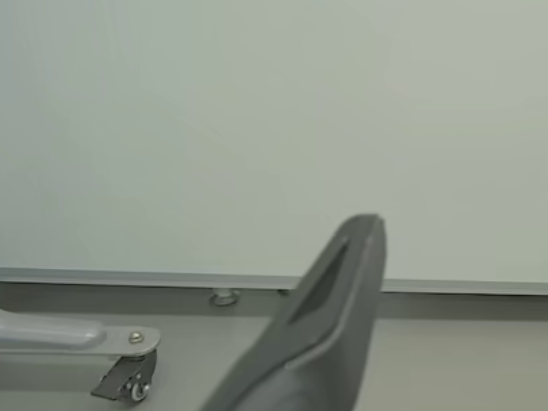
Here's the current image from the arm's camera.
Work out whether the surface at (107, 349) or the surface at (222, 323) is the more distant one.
The surface at (222, 323).

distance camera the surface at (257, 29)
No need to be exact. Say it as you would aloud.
Seventy-five centimetres.

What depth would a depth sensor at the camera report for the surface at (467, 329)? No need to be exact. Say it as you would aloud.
Ninety centimetres.

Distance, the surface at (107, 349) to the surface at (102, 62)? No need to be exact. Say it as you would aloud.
Thirty-one centimetres.

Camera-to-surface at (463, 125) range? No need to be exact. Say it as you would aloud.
Seventy-seven centimetres.

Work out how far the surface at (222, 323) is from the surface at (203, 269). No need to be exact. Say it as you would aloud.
Nine centimetres.

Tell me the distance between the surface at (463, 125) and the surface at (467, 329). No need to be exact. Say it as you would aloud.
Thirty-one centimetres.

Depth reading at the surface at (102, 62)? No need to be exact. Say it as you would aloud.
Eighty centimetres.

